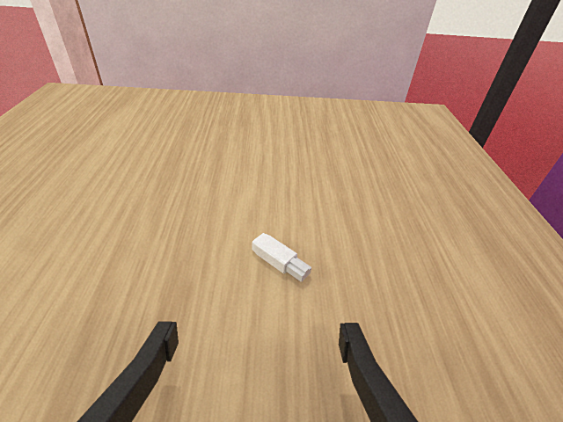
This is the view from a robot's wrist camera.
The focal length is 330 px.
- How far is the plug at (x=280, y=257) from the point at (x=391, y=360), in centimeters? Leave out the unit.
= 10.1
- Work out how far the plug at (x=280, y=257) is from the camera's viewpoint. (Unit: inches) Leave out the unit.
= 9.8
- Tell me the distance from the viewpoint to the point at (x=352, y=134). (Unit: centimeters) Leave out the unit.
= 42.7
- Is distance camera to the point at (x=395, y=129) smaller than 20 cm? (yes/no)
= No.
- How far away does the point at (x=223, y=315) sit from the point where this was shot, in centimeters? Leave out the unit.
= 22.4
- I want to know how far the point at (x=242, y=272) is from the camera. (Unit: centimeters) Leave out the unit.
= 25.2
